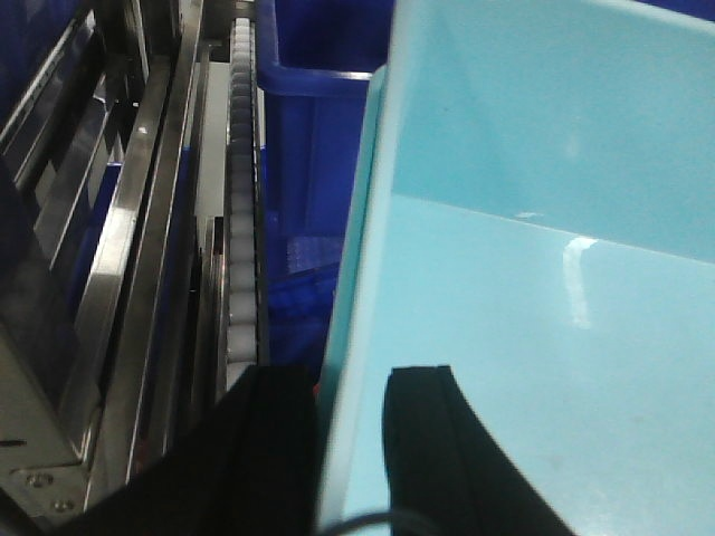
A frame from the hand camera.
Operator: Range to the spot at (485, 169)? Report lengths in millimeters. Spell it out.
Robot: two hundred forty-one millimetres
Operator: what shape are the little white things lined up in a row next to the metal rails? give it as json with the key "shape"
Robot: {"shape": "round rollers"}
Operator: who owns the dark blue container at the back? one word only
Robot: unknown
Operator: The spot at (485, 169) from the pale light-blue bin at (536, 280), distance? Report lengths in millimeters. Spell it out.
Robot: fifty-three millimetres
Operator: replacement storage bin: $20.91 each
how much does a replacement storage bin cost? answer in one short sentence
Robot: a replacement storage bin costs $20.91.
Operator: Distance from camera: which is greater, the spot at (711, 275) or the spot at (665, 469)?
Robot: the spot at (711, 275)
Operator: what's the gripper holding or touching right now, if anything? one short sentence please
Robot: its two black fingers are on either side of the wall of a pale light-blue bin.
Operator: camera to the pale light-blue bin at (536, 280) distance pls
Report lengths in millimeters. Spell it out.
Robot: two hundred thirty-six millimetres
